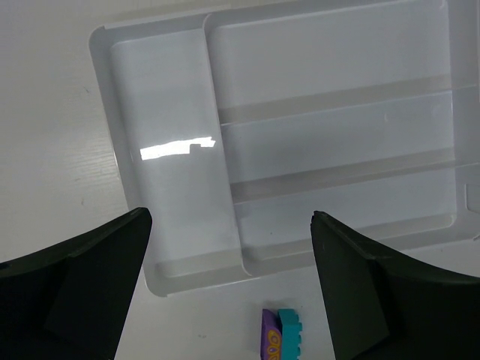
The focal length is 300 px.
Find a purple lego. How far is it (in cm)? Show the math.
Position in the image: (271, 349)
Edges: (262, 334), (281, 335)
Span in pixels = sqrt((281 - 262)^2 + (335 - 334)^2) = 19 px
Actual span ≈ 2.2 cm
Distance from the camera = focal length * actual span / span in pixels = 300 * 2.2 / 19 = 34.7 cm
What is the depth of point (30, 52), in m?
0.298
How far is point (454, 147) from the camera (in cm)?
33.3
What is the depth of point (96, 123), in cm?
31.3
